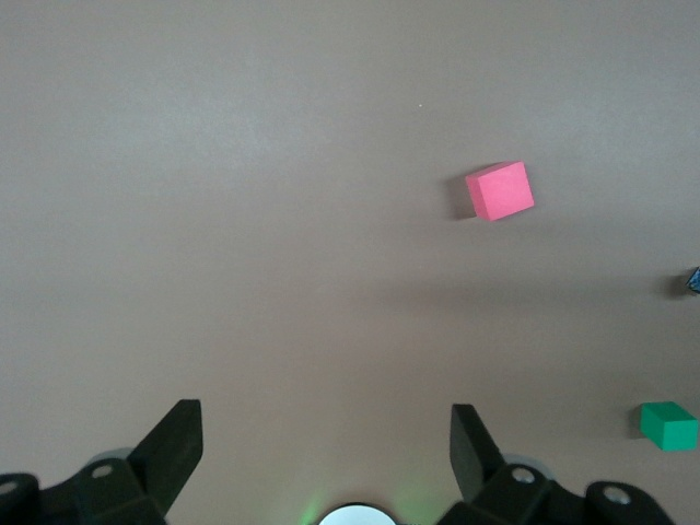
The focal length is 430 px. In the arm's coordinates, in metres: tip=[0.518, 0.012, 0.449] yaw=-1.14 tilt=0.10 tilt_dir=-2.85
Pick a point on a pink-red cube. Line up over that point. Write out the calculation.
Pink-red cube: at (499, 188)
Where the gripper would land: (350, 252)
Error right in the picture ≈ 0.190 m
Error up in the picture ≈ 0.087 m
Picture right, in the arm's axes = (cos(yaw), sin(yaw)) = (cos(-1.14), sin(-1.14)) = (0.418, -0.909)
Picture up, in the arm's axes = (-sin(yaw), cos(yaw)) = (0.909, 0.418)
Move = error right × picture right + error up × picture up = 0.190 × (0.418, -0.909) + 0.087 × (0.909, 0.418) = (0.159, -0.136) m
Target = tip + move = (0.518, 0.012) + (0.159, -0.136) = (0.677, -0.124) m
Length of the move = √(0.159² + (-0.136)²) = 0.209 m
Lined up before moving (within 0.02 m)? 0.209 ≥ 0.02, so no
